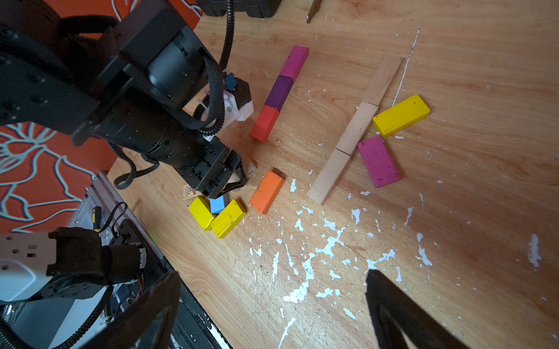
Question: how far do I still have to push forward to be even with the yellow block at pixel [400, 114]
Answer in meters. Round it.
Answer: 0.20 meters.

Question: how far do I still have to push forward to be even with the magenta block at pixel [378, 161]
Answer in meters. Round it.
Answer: 0.17 meters.

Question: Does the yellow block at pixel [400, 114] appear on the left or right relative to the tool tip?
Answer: Right.

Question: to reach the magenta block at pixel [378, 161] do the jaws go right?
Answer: Yep.

